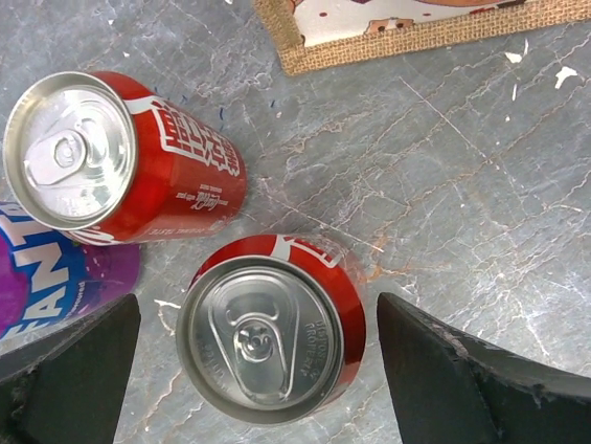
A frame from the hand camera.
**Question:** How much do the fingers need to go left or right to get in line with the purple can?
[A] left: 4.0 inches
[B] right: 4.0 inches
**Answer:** [A] left: 4.0 inches

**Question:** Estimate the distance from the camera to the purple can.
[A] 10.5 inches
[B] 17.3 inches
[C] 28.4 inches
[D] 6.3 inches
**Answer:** [D] 6.3 inches

